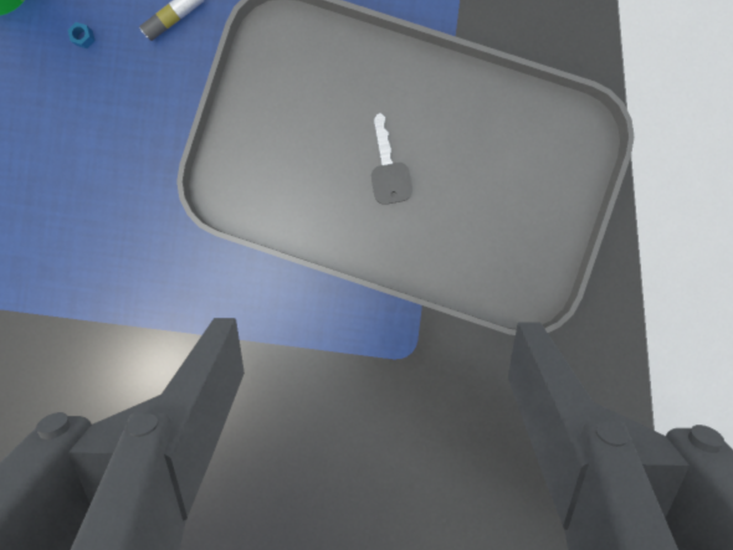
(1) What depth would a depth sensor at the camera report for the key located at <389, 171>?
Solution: Roughly 30.2 cm from the viewpoint.
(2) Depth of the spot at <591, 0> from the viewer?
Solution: About 30.5 cm from the camera.
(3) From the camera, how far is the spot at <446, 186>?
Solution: 30.5 cm from the camera.
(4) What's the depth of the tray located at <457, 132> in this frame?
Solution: 30.4 cm from the camera.
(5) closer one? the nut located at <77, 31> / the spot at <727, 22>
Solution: The nut located at <77, 31>, by the look of it.
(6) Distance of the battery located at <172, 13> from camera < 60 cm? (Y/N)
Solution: Y.
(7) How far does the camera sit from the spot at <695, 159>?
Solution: Estimated at 111.4 cm.
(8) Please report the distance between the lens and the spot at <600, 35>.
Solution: 30.5 cm or so.
